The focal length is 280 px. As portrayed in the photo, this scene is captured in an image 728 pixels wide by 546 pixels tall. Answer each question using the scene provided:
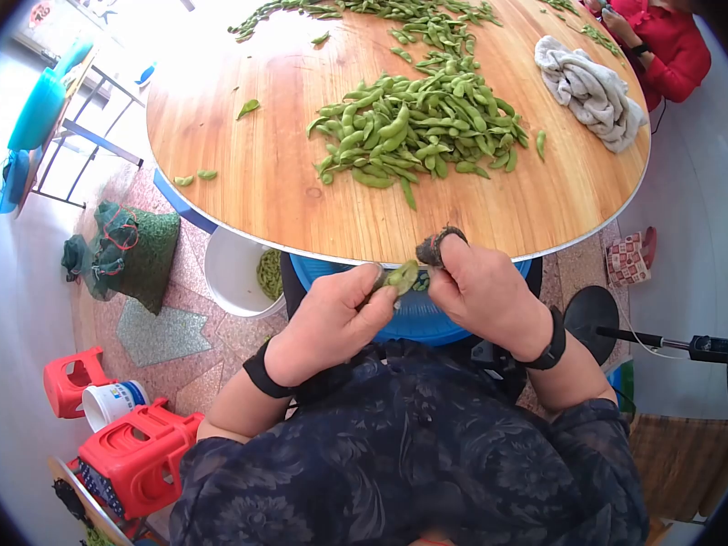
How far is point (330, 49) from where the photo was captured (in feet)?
1.09

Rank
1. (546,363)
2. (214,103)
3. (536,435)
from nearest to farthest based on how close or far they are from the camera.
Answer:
(536,435), (546,363), (214,103)

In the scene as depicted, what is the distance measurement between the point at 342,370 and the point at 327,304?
3.81 inches

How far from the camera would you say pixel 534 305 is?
0.22 metres

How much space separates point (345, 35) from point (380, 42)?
0.06m

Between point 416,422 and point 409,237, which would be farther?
point 409,237

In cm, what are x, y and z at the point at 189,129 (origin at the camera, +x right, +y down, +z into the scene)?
(-28.4, -23.5, 34.6)

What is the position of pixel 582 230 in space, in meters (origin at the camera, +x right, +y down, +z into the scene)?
(0.282, -0.056, 0.275)

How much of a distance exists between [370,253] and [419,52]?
31.9 cm

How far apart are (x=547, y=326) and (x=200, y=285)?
1.30 meters

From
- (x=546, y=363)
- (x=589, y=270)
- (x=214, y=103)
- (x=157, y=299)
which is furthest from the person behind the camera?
(x=157, y=299)

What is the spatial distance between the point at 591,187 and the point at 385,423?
1.279ft

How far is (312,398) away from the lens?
0.26 meters

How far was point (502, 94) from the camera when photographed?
0.30m

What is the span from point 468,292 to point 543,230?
0.16 metres

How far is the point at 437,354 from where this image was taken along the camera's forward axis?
35.9 cm

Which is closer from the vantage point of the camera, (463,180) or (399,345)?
(463,180)

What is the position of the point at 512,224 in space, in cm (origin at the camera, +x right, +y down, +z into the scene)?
(17.1, -5.7, 28.7)

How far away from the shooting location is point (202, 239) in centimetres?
116.2

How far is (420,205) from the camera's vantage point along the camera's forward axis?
29.8 cm

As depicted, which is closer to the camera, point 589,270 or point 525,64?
point 525,64

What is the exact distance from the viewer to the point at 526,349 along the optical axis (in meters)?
0.21

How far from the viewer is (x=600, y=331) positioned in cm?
89.5
